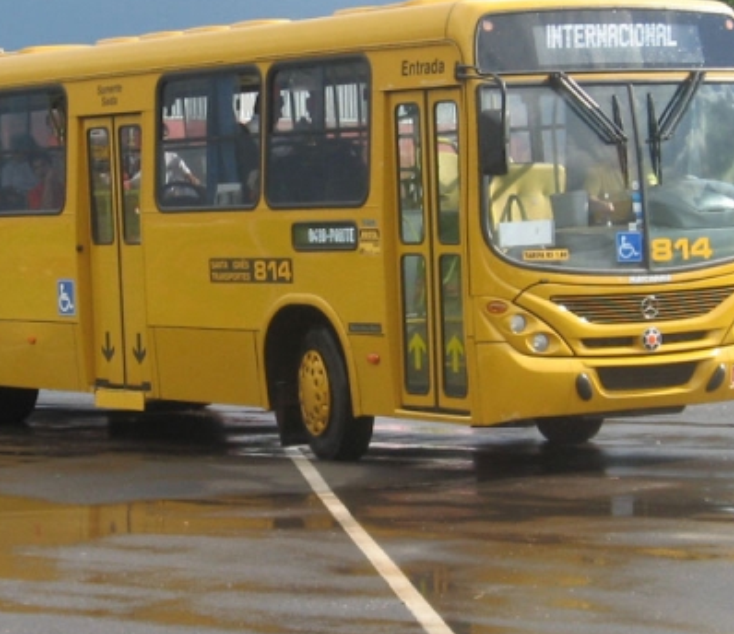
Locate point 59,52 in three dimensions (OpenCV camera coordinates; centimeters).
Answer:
(-251, -217, 1867)

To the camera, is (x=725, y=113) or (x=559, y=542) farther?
(x=725, y=113)

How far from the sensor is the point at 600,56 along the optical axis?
14.9m

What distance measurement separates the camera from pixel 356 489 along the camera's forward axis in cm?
1429

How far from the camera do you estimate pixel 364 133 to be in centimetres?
1537

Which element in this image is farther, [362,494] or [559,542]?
[362,494]

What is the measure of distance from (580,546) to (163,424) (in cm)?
852

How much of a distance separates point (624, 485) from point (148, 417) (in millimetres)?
7205

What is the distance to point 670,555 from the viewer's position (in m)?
11.2

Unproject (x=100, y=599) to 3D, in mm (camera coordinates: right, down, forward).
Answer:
(-1198, 1273, 10221)

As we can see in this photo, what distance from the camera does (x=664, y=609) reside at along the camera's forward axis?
967 centimetres

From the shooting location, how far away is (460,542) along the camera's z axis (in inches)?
465

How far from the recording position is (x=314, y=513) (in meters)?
13.1

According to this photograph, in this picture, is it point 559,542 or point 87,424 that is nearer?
point 559,542

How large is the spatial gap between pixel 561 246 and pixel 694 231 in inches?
39.5

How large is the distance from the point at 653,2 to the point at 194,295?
407cm

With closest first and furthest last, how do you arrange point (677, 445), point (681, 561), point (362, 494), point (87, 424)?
point (681, 561) < point (362, 494) < point (677, 445) < point (87, 424)

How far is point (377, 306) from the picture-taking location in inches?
596

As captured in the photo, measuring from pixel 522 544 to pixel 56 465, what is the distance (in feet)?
18.3

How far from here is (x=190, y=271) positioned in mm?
16975

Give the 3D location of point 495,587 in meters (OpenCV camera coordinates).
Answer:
(0.58, 1.22, 10.33)

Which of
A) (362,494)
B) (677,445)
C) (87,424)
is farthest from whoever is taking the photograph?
(87,424)

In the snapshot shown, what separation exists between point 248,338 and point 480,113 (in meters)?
2.98
